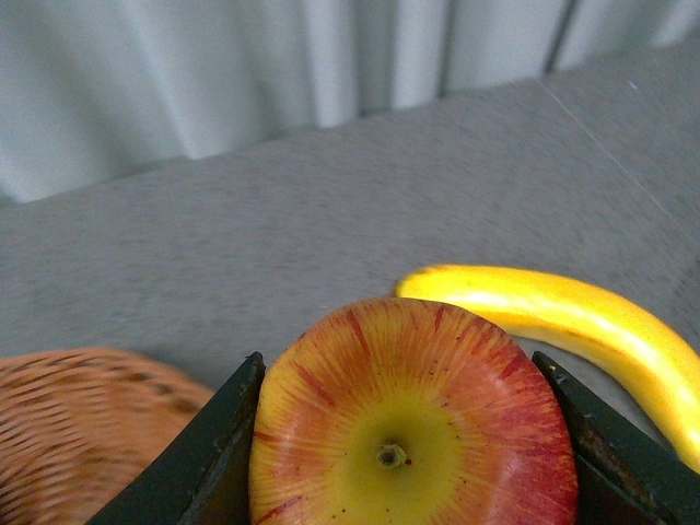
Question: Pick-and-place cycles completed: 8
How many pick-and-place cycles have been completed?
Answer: 8 cycles

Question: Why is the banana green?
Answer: The banana isn't green; it's yellow.

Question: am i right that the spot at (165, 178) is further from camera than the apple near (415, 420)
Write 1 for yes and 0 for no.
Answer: 1

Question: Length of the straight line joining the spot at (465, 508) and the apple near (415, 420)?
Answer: Approx. 15mm

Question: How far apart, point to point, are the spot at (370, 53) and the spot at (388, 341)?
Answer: Approx. 369mm

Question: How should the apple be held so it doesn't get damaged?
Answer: Hold it around its sides with a gentle, steady grip so it doesn't bruise.

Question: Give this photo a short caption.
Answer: Fruit and a wicker basket

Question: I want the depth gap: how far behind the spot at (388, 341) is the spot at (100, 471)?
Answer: Approx. 147mm

